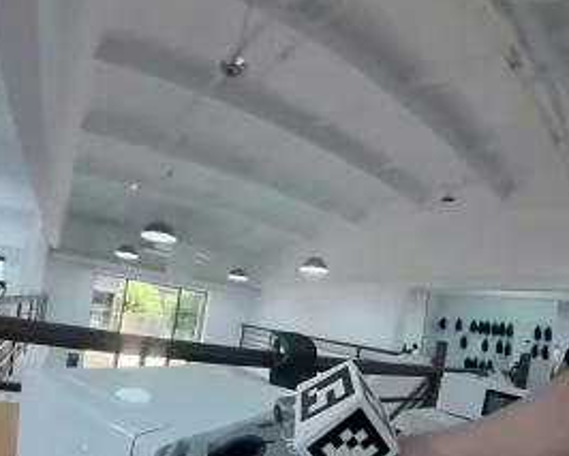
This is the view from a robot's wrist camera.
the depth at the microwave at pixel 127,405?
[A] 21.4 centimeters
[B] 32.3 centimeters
B
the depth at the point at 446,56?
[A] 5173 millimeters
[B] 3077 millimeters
B
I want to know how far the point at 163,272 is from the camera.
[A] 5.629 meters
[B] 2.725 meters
A
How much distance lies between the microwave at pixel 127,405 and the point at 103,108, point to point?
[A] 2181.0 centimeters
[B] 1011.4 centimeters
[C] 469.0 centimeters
C
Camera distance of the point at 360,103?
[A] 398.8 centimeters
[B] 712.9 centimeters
A
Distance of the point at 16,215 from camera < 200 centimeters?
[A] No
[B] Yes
A
